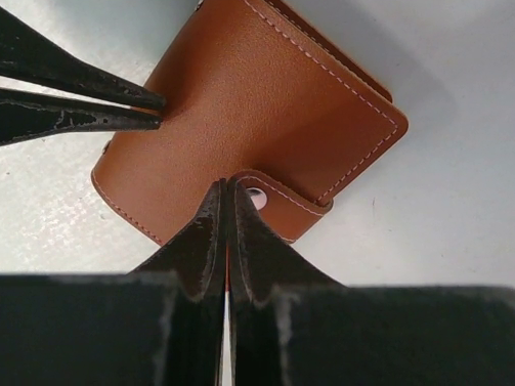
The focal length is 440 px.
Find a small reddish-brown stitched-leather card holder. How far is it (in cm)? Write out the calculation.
Pixel: (281, 117)
Edges: (155, 68), (325, 213)
Apparent size = sqrt((325 - 155)^2 + (213 - 68)^2) = 223 px
Actual size: about 7.8 cm
Depth = focal length * actual size / apparent size = 440 * 7.8 / 223 = 15.4 cm
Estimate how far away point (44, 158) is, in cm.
20.8
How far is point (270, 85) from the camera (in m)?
0.139
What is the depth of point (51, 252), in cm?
23.7
